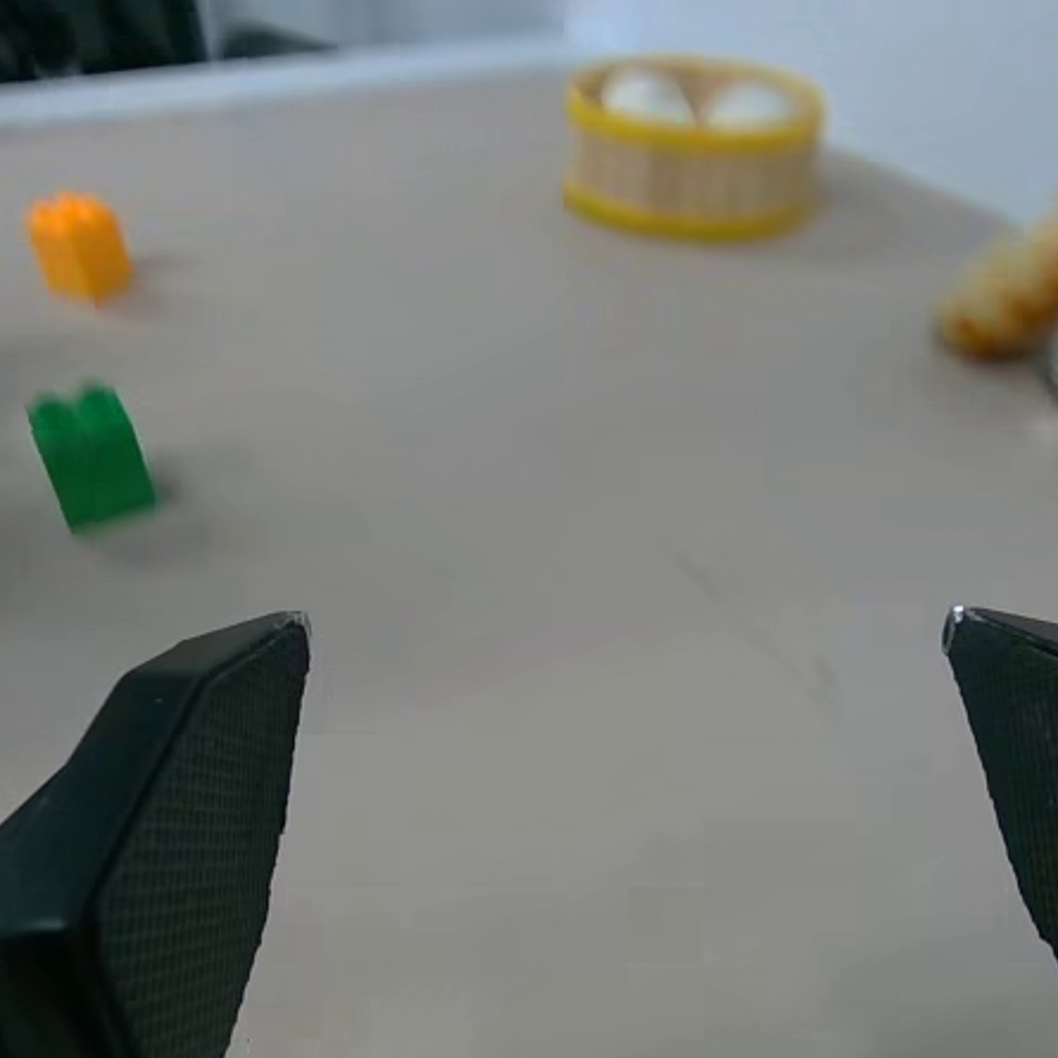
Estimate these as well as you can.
Prompt: Should a rope on the orange-yellow cube located at (84,246) be pulled rightwards to centre it in the frame?
Response: Yes.

Prompt: After rotating the image 180 degrees, would the green cube located at (93,457) be shown higher than the orange-yellow cube located at (84,246)?
Response: Yes.

Prompt: If you faced the camera, which of your ears, left or right, would be farther from the green cube located at (93,457)?
Response: Left.

